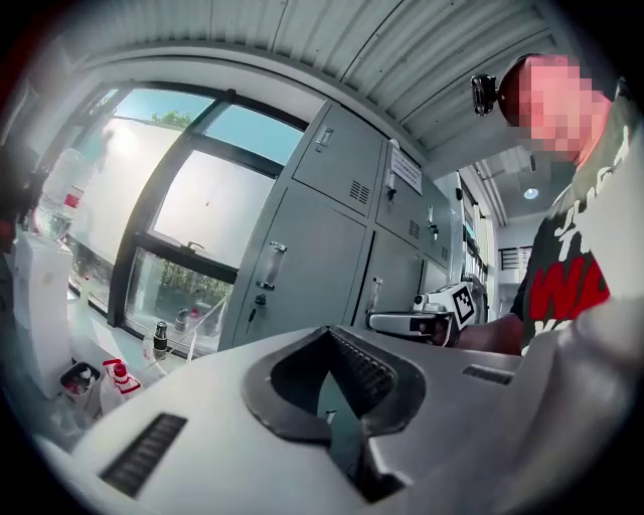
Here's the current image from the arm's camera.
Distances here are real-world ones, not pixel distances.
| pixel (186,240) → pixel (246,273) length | 92.4 cm |
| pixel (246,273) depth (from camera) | 31.2 cm |
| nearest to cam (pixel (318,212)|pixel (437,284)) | Pixel (318,212) |
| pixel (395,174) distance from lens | 55.2 cm |
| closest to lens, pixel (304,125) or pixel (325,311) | Pixel (325,311) |
